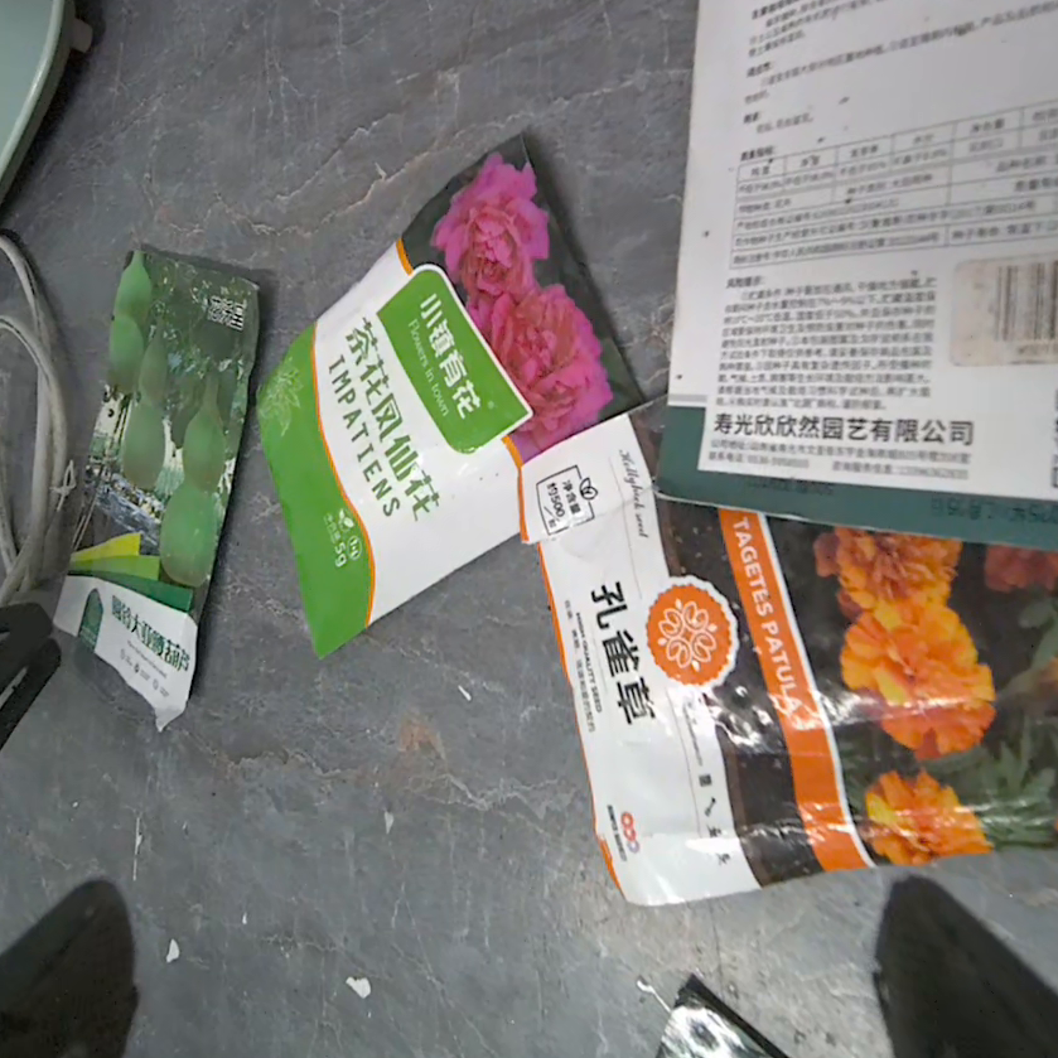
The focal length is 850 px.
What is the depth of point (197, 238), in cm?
36.7
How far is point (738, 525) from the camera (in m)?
0.203
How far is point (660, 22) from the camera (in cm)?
22.8
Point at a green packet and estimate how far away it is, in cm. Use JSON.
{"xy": [151, 494], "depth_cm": 37.0}
